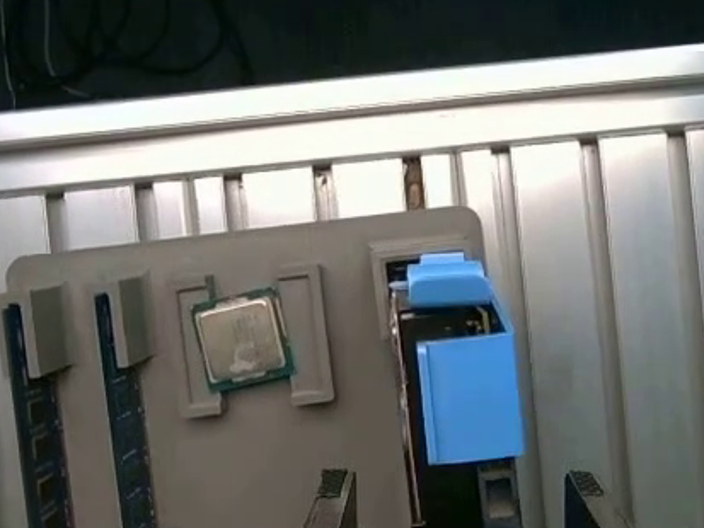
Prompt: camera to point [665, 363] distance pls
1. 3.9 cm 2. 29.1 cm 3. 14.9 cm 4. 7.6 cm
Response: 2

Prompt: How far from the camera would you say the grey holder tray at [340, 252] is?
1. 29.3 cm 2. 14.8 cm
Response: 1

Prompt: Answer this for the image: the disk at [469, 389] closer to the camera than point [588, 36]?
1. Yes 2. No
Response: 1

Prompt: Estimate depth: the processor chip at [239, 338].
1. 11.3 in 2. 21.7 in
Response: 1

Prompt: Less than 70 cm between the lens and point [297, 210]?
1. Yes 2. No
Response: 1

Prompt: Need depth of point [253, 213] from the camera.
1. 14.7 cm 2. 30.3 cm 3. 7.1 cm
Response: 2

